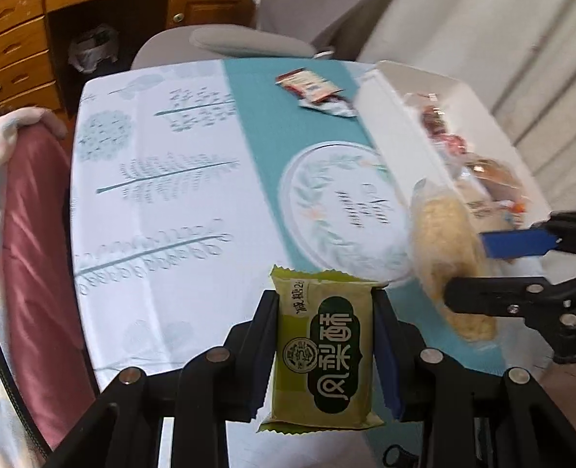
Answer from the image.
**Tell me the distance between the camera and point column 260, row 287.**
about 28.8 cm

**Estimate how far from the lens point column 329, row 175 is.**
about 37.2 cm

**Compute the depth of point column 500, row 154 in camera coordinates.**
about 43.7 cm

